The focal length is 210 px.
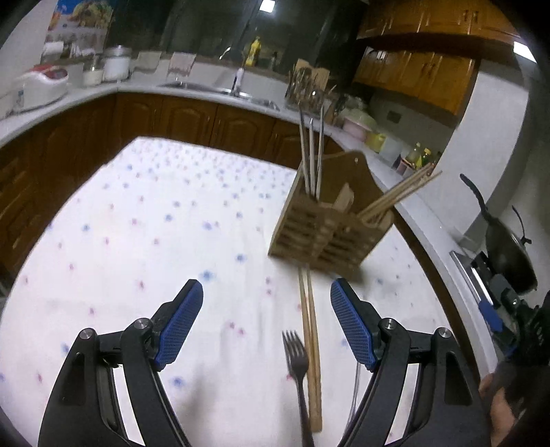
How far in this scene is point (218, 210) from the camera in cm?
35.9

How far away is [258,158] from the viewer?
4.220 feet

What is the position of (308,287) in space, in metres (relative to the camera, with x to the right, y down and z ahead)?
(0.063, 0.088, 0.293)

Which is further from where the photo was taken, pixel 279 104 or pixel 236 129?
pixel 279 104

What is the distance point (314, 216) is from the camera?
266mm

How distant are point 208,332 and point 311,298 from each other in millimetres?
147

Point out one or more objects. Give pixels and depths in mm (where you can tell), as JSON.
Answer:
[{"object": "rice cooker", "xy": [37, 84]}, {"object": "sink", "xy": [220, 90]}, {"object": "black pan", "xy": [509, 254]}, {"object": "metal fork", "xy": [296, 363], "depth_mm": 199}, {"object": "dish rack", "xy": [308, 88], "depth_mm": 1284}, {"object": "slatted wooden utensil holder", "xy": [326, 233], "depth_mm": 278}]

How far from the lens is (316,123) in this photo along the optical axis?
129.2cm

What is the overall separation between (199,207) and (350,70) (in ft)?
6.455

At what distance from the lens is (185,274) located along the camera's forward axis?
247 mm

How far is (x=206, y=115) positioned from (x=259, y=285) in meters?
1.136

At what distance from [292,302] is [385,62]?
66.49 inches

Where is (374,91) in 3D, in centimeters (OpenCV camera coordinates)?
(104.9, -129.2, 152.8)

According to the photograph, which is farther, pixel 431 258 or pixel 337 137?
pixel 337 137

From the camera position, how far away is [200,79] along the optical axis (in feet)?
4.387

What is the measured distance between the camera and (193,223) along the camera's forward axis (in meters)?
0.317

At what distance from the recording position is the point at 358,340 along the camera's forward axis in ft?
0.247

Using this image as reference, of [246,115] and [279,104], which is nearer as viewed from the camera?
[246,115]
